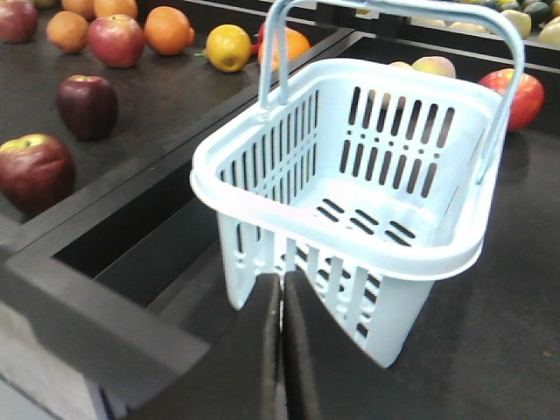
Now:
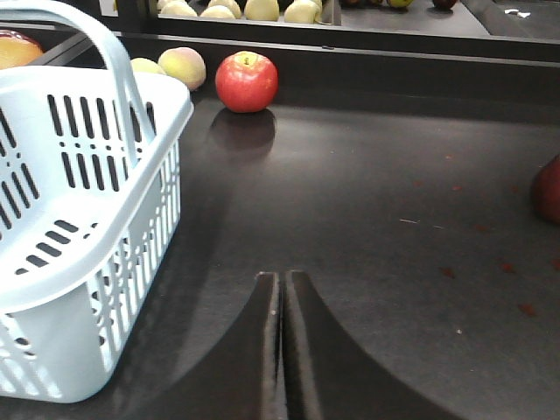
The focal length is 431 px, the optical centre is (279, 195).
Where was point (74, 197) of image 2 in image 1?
[341, 181]
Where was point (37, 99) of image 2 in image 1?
[345, 89]
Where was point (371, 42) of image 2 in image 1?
out of view
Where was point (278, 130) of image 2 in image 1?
[533, 157]
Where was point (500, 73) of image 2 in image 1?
out of view
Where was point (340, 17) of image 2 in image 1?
out of view
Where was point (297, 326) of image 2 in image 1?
on the gripper
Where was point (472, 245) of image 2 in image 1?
out of view
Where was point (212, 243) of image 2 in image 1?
hidden
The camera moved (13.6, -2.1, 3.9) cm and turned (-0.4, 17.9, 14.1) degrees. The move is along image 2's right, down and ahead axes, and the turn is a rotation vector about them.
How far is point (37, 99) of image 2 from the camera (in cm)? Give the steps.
Match in image 1: (345, 89)
Lens distortion: small
Without the rotation = (345, 89) rotated by (0.4, -17.9, -14.1) degrees = (182, 88)
Parallax in x = 182 - 37 = 145 px
Pixels from centre = 182 - 279 = -97 px
Depth = (focal length * move right - pixels from centre * move ahead) / parallax = (431 * 13.6 - (-97) * 3.9) / 145 = (5861.6 - (-378.3)) / 145 = 6239.9 / 145 = 43.0 cm
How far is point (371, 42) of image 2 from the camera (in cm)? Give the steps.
Match in image 1: out of view, so can't triangulate
Estimated depth ~ 85.1 cm
